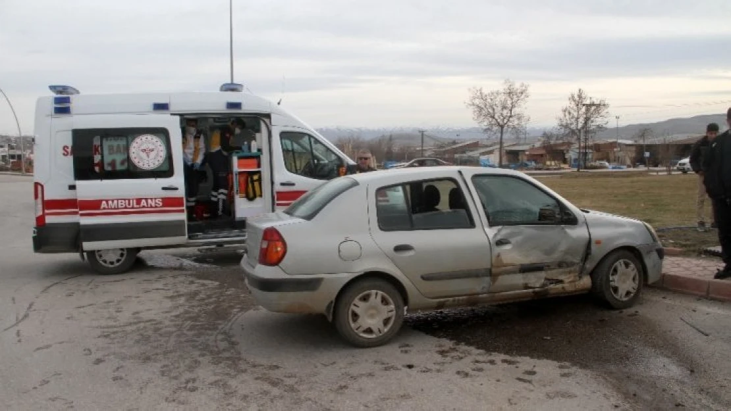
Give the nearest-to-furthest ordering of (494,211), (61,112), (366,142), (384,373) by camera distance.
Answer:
(384,373) < (494,211) < (61,112) < (366,142)

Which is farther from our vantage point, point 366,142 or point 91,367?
point 366,142

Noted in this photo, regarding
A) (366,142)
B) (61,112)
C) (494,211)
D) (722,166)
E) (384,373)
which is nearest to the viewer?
(384,373)

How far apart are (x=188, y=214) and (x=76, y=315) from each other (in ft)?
12.8

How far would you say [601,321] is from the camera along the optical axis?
18.9 feet

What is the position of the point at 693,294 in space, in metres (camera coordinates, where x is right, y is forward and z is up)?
(3.58, 6.61, -0.98)

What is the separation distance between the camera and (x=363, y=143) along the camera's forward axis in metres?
61.4

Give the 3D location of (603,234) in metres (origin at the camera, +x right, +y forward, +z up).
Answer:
(2.31, 5.88, -0.28)

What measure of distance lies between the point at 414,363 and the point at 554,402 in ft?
3.85

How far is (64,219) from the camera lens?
841cm

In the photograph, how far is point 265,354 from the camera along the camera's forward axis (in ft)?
16.8

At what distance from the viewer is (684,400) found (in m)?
4.04

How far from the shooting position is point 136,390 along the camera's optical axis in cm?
434

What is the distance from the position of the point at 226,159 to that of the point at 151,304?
4267mm

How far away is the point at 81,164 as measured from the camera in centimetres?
838

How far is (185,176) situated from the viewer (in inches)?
400

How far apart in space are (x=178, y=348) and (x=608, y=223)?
422cm

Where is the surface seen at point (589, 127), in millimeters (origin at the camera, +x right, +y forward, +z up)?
(22891, 62094, 8024)

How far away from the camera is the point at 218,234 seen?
9.39 meters

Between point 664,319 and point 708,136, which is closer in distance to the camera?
point 664,319

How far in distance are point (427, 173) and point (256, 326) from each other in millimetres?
2242

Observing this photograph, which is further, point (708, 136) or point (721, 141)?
point (708, 136)

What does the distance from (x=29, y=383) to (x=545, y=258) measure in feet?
14.4
